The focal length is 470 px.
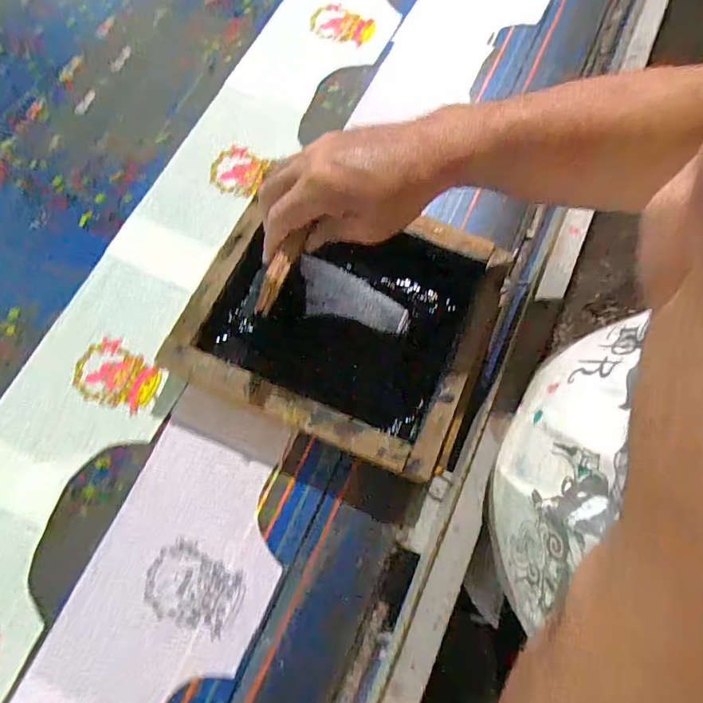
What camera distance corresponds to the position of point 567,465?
31.9 centimetres

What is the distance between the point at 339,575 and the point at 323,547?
0.027m

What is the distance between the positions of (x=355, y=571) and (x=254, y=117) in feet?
1.699

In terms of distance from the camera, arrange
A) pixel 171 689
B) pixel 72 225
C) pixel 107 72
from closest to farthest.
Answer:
pixel 171 689 < pixel 72 225 < pixel 107 72

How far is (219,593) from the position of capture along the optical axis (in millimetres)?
401

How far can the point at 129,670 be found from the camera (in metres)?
0.381

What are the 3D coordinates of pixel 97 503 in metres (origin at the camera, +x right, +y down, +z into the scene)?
(-0.228, 0.136, 0.423)

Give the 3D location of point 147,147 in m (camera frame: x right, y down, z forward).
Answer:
(-0.237, -0.237, 0.546)

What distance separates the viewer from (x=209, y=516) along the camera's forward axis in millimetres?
422

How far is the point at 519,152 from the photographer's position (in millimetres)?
338

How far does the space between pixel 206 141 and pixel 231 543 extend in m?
0.439

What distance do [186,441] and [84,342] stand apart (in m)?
0.148

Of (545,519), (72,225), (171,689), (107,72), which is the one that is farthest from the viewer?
(107,72)

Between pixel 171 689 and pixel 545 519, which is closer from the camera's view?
pixel 545 519

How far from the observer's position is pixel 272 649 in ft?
1.263

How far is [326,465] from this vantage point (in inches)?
17.13

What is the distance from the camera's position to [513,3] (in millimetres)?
1057

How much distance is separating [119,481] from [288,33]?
559mm

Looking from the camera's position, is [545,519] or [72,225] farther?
[72,225]

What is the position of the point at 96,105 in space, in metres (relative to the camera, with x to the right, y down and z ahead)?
(-0.308, -0.297, 0.568)

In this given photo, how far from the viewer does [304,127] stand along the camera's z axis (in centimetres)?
57.2

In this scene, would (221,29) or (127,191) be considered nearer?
(127,191)

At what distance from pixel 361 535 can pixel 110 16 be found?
2.315ft
